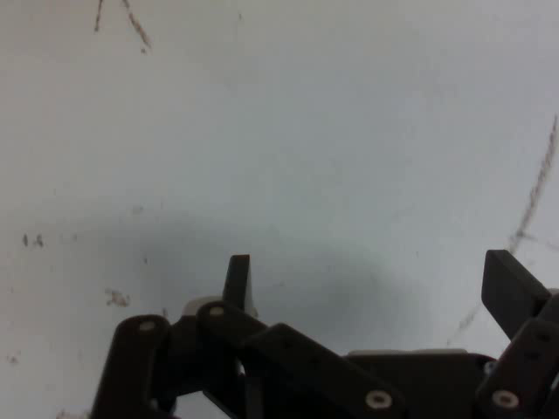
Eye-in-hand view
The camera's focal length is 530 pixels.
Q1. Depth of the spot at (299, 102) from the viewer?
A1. 30.5 centimeters

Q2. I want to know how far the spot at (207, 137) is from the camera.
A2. 30.9 centimeters

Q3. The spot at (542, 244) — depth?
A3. 27.7 centimeters

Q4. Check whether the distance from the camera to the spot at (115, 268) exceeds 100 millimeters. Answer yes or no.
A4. yes

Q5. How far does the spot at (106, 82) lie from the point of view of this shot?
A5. 32.1 centimeters

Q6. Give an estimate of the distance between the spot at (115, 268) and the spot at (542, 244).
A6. 23.2 centimeters

